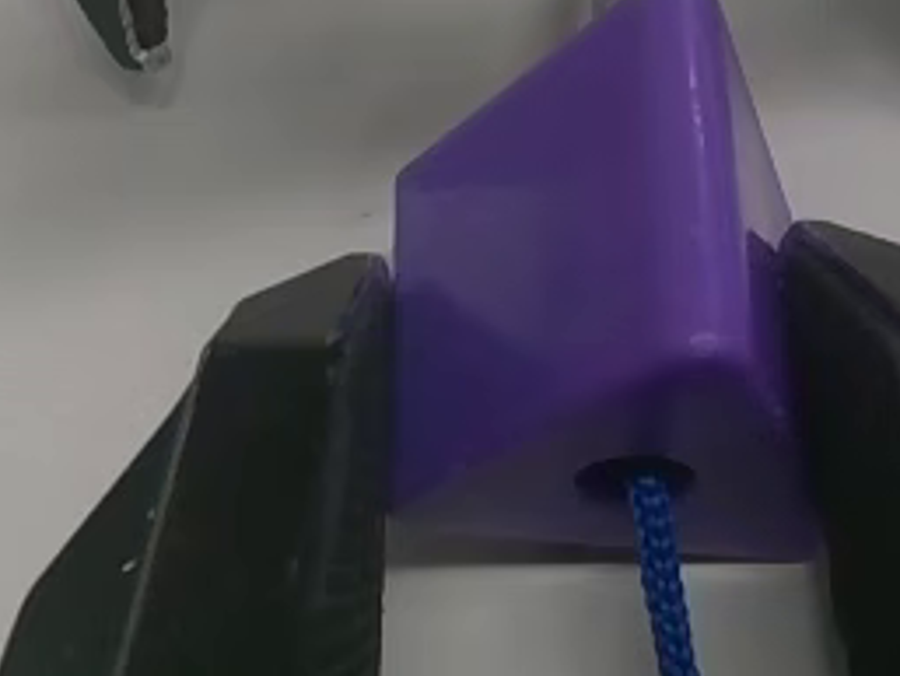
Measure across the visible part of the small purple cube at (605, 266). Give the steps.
True span: about 3.7 cm
Endpoints: (605, 12), (605, 555)
Apparent span = 555 - 12 = 543 px
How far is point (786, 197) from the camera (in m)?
0.104
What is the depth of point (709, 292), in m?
0.078
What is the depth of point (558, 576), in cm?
9.7
